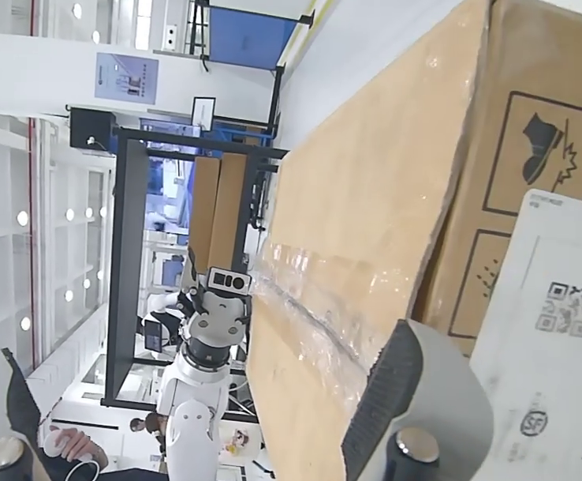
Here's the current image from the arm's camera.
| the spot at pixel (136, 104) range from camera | 397.0 centimeters. |
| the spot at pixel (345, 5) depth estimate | 300.0 centimeters. |
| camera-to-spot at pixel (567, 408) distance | 15.0 centimeters. |
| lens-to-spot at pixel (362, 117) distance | 21.9 centimeters. |
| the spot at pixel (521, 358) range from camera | 14.5 centimeters. |
